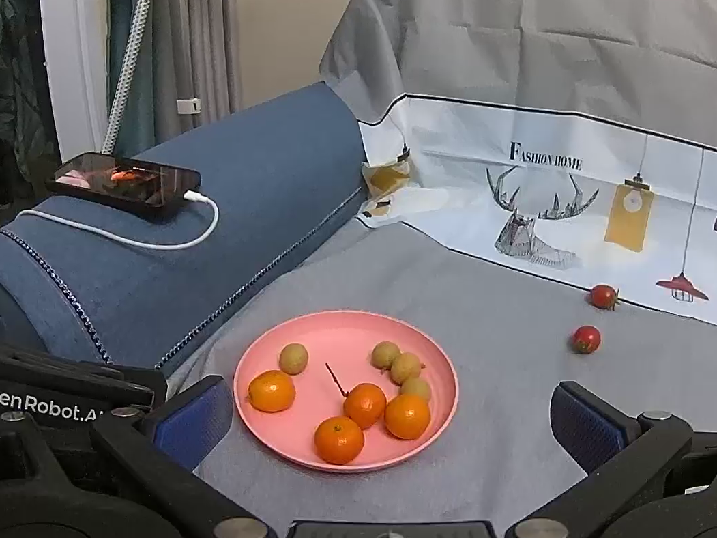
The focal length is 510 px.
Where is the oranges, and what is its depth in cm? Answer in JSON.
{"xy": [338, 439], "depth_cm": 37.9}
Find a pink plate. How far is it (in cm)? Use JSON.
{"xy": [288, 444], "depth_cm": 40.0}
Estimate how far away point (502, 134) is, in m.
0.777
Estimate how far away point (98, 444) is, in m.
0.076
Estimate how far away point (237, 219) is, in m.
0.509
